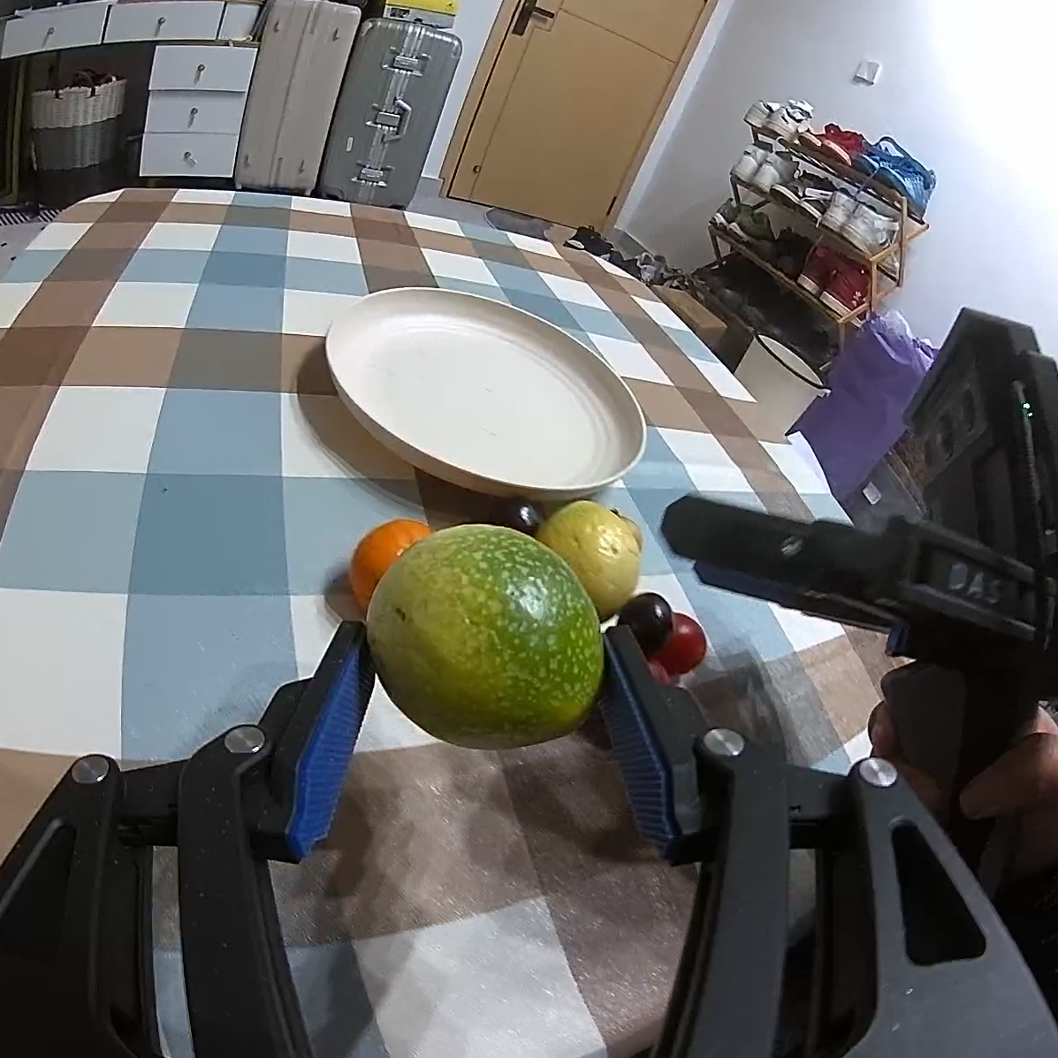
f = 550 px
If the robot picked up the orange at [384, 544], it would carry it to the shoe rack at [885, 265] by moving it to the right in the frame.
Taking the plate at [487, 397] as reference, the shoe rack at [885, 265] appears on the right side in the photo.
The way the orange at [384, 544] must go, vertically in the frame, to land at the shoe rack at [885, 265] is up.
Horizontally in the image, the large green speckled fruit at [482, 628] is, relative to the shoe rack at [885, 265], to the left.
